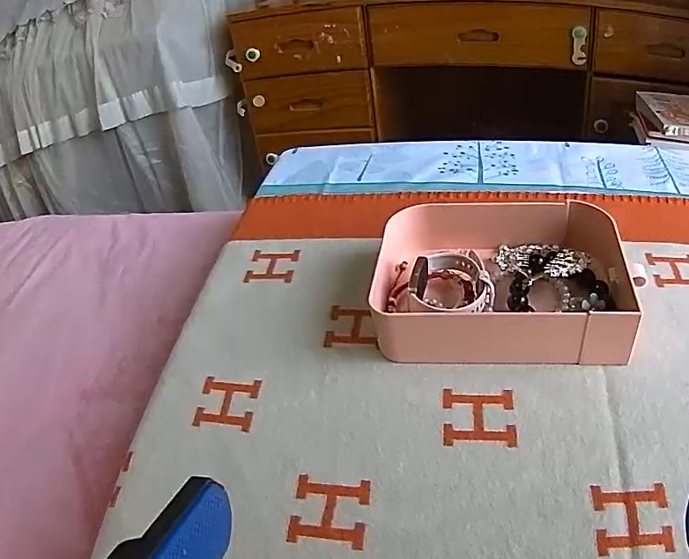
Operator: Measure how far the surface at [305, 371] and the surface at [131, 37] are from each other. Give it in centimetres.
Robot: 117.5 cm
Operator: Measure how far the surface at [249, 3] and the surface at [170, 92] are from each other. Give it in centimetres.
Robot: 31.1 cm
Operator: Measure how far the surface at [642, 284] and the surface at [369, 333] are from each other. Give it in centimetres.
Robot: 21.9 cm
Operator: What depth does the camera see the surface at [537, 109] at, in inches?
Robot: 56.1 in
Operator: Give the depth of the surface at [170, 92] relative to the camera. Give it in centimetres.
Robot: 125.5 cm
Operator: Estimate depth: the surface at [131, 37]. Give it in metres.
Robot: 1.192 m
